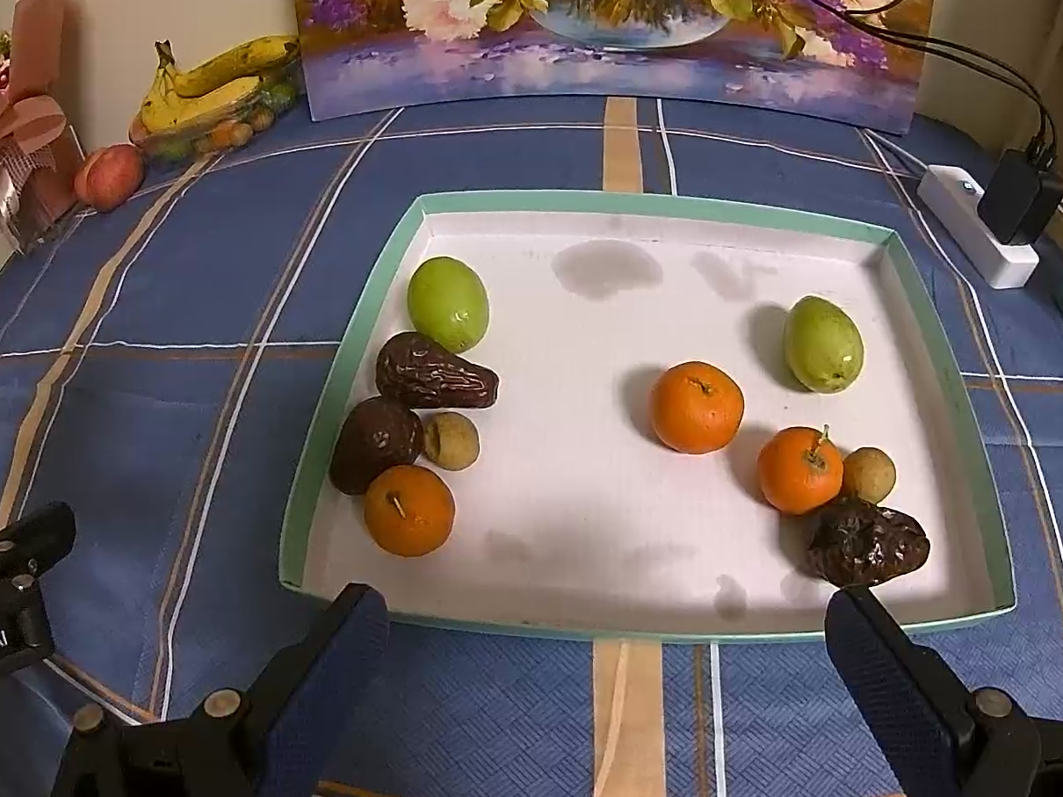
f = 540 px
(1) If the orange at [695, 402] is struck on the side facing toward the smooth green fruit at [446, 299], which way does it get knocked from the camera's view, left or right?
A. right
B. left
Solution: A
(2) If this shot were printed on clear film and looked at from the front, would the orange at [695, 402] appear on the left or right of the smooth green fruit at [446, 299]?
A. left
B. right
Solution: B
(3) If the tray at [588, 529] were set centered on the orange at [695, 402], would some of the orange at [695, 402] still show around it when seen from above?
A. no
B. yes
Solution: A
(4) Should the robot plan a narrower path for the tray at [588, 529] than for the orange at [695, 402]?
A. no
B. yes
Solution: A
